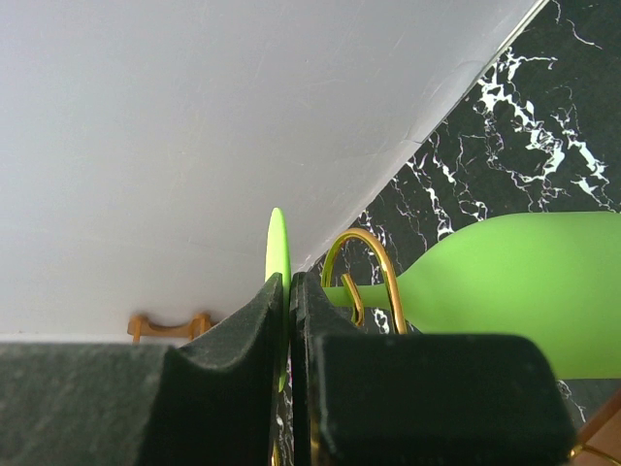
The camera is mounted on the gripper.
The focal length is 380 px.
**I need the actual distance from the spot at column 340, row 96 to the spot at column 145, row 342, not the on-screen one. Measure in inches. Number only.**
30.7

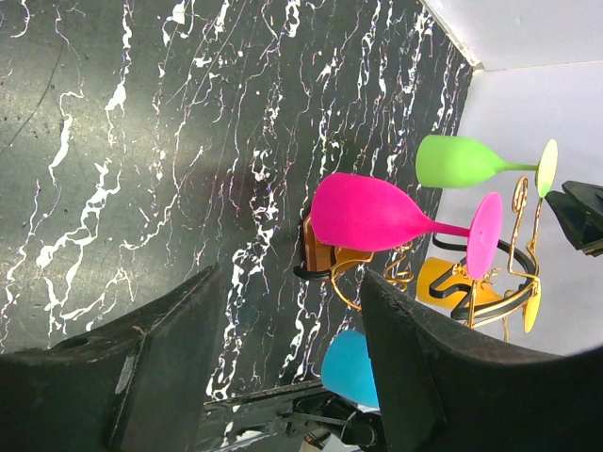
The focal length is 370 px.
**I need the actual distance from the spot at column 243, row 323 to the spot at column 419, row 329, not the on-screen one. Measure in inches. Number only.**
17.9

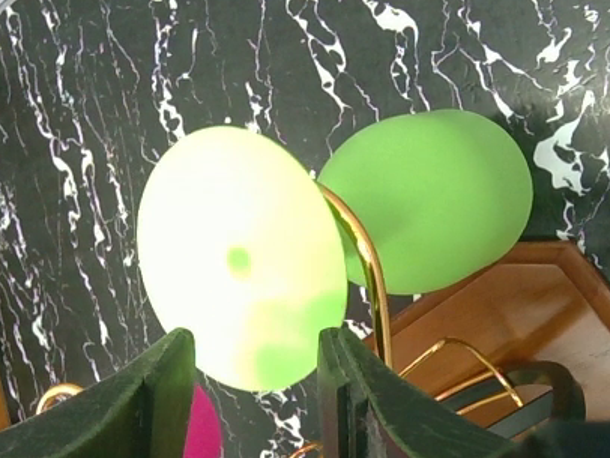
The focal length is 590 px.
**I need the actual distance from the spot at column 140, row 364 to the spot at column 514, row 126, not the on-screen one. Measure in inches. Number only.**
12.4

